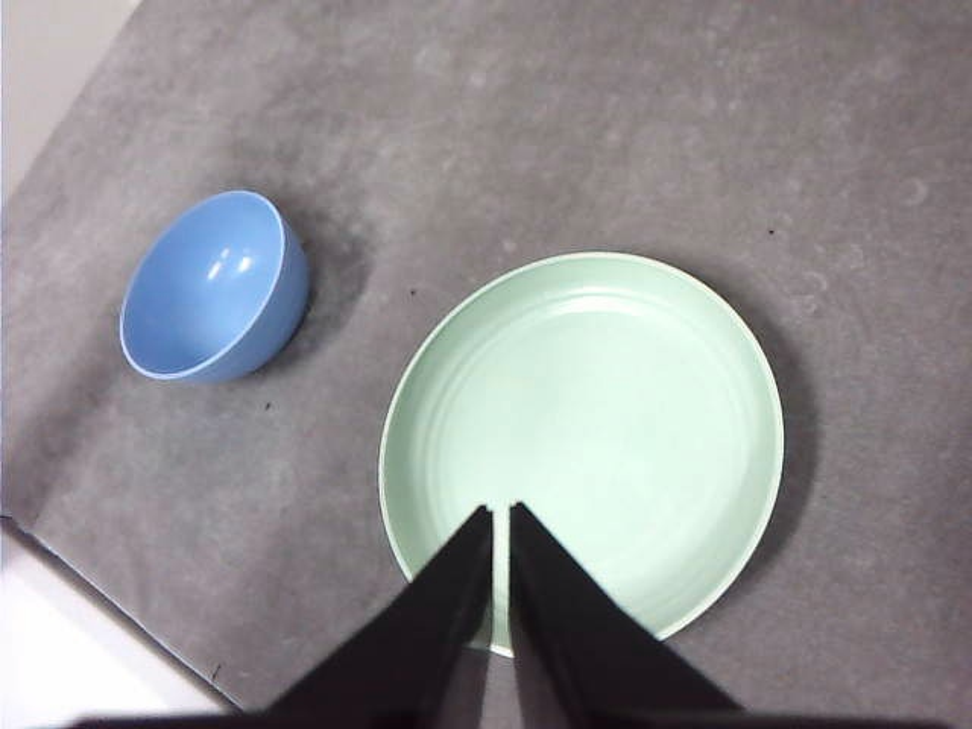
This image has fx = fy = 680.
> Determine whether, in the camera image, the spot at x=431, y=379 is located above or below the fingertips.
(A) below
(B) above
B
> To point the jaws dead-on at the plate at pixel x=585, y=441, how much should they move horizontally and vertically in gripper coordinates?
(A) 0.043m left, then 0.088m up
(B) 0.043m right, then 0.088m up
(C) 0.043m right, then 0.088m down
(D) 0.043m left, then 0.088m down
C
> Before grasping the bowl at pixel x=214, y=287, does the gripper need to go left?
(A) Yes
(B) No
A
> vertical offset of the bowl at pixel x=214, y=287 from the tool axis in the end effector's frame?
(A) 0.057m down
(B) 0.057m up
A
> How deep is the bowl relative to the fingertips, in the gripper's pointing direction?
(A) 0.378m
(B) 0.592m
A
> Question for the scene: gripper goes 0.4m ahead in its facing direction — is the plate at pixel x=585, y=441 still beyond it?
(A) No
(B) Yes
A
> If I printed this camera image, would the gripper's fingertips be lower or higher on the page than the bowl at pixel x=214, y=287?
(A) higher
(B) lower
B
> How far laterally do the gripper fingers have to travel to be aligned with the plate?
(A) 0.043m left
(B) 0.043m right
B
